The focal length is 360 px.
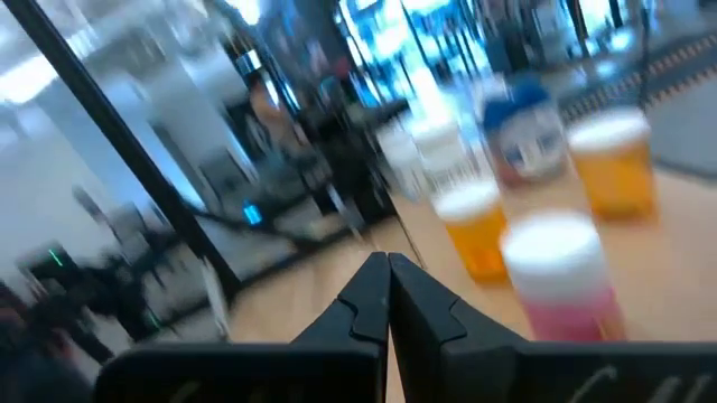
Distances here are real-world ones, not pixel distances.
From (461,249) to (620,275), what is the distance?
0.304 ft

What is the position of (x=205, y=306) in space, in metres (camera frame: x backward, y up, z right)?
(-0.813, -0.230, -0.335)

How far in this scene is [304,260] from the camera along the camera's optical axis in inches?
31.20

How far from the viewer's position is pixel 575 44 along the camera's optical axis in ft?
11.759

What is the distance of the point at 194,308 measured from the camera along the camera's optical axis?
0.820 metres

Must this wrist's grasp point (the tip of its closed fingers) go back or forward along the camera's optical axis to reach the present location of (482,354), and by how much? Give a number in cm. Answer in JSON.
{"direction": "back", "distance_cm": 6.4}

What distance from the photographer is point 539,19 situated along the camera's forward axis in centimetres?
352.9

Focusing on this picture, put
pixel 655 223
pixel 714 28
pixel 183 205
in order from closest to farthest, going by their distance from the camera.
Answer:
pixel 655 223 → pixel 183 205 → pixel 714 28

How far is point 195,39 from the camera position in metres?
3.334

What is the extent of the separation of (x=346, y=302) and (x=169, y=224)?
77.9cm

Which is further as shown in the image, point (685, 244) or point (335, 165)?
point (335, 165)

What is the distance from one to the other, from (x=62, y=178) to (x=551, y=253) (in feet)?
9.261

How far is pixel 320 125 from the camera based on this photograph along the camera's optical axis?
621 millimetres

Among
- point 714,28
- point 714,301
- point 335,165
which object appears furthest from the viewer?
point 714,28

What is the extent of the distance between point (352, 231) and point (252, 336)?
0.298 metres

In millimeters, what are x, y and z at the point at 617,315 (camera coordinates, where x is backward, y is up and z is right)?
(-151, -47, 110)

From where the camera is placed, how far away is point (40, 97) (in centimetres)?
212.9

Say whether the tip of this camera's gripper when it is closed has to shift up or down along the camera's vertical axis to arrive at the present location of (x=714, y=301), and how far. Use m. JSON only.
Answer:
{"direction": "down", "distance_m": 0.029}

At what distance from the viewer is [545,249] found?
0.144m

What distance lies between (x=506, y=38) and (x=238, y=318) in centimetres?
387.8

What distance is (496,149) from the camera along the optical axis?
1.108 ft

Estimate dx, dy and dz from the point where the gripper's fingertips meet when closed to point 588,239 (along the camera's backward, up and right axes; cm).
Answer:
(-2.9, 0.5, 7.9)

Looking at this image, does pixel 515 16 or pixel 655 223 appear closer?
pixel 655 223

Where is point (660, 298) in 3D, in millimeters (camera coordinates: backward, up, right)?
(-189, -50, 160)

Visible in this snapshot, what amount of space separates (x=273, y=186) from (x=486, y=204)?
1.069 m

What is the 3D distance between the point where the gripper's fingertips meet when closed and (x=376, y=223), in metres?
0.674

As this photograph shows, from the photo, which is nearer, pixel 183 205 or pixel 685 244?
pixel 685 244
